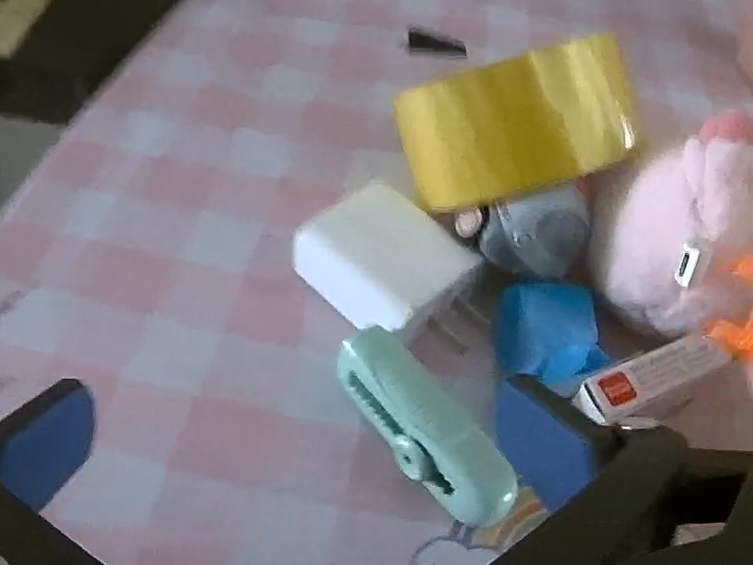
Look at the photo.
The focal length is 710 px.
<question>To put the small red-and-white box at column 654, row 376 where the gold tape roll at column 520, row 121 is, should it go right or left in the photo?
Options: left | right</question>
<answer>left</answer>
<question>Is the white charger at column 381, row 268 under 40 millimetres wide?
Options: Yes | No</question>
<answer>No</answer>
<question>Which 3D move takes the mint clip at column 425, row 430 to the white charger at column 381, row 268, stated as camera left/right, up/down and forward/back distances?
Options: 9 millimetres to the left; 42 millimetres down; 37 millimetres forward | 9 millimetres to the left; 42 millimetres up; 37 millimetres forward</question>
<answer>9 millimetres to the left; 42 millimetres up; 37 millimetres forward</answer>
